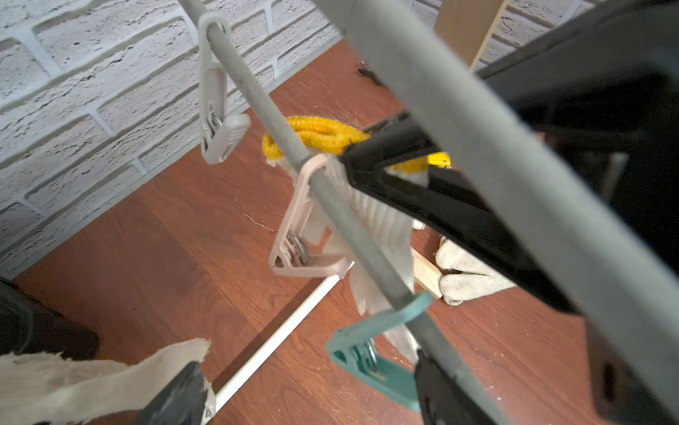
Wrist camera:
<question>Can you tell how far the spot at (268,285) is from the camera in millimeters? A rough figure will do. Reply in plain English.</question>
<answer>Its depth is about 366 mm.</answer>
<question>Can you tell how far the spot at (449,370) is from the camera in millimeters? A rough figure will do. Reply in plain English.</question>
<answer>Its depth is about 88 mm.</answer>
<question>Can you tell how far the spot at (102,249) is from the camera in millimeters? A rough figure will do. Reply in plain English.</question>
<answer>Its depth is about 362 mm.</answer>
